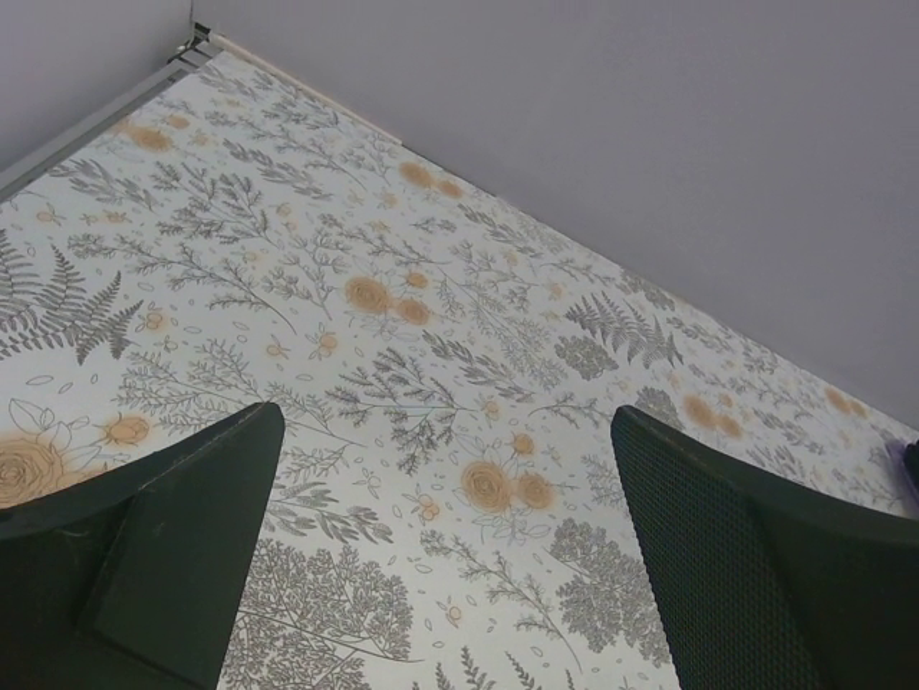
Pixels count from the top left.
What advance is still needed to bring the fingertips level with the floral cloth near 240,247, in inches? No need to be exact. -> Estimated 10 in.
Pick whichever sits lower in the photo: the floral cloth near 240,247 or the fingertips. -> The fingertips are lower in the photo.
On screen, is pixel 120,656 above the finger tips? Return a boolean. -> False.
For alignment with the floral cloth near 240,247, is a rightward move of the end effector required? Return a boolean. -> false
